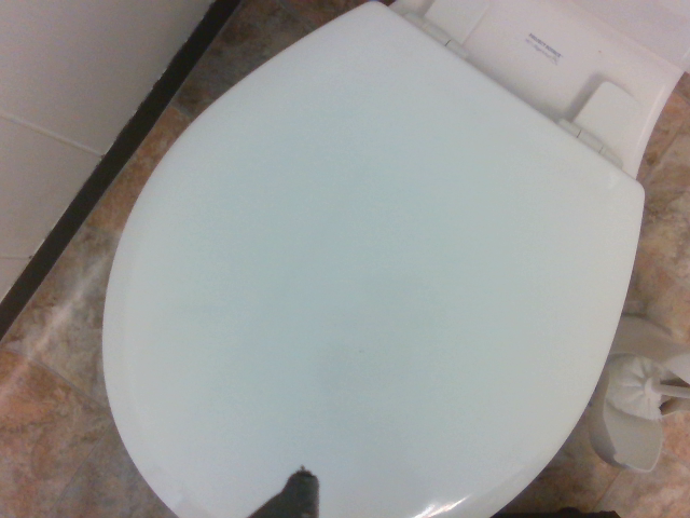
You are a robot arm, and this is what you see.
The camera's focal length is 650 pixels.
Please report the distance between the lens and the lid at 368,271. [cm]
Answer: The depth at the lid at 368,271 is 38.6 cm.
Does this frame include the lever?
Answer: No
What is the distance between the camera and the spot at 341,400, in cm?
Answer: Along the camera's viewing axis, the spot at 341,400 is 37.7 cm out.
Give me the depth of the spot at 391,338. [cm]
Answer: The camera is separated from the spot at 391,338 by 38.1 cm.
